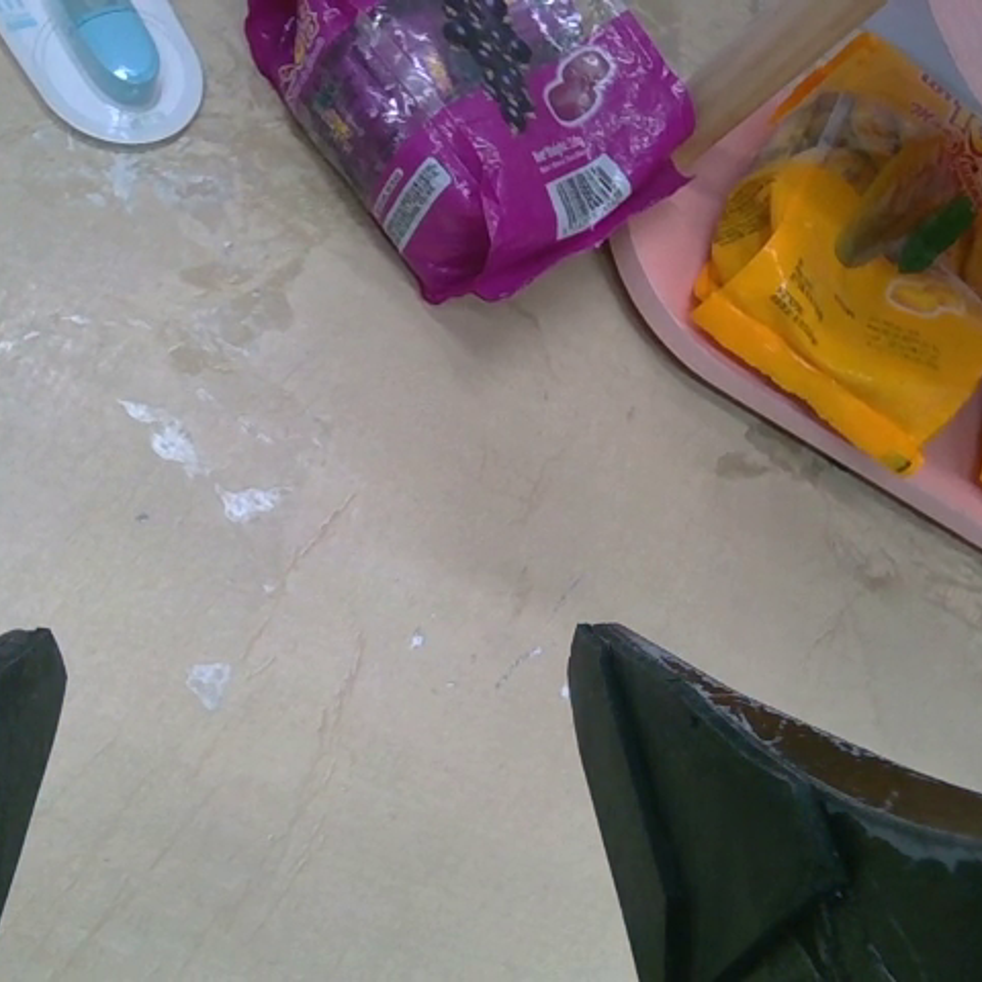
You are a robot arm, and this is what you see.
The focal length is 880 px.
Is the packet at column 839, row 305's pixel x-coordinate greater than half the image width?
yes
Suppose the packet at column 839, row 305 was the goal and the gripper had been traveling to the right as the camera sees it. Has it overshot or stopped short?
stopped short
